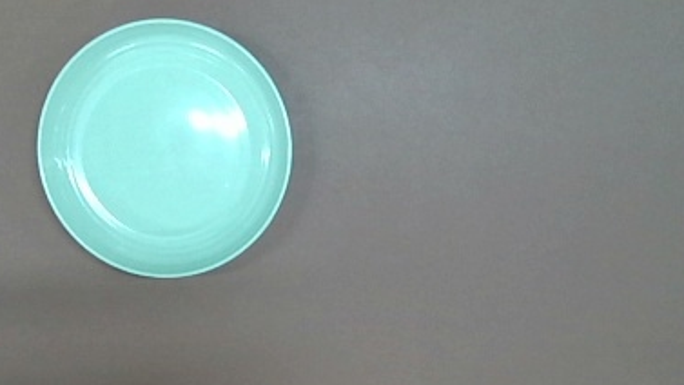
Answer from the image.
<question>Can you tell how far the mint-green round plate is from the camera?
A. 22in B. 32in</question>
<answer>A.</answer>
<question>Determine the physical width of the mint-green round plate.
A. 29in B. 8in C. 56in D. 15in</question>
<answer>B.</answer>
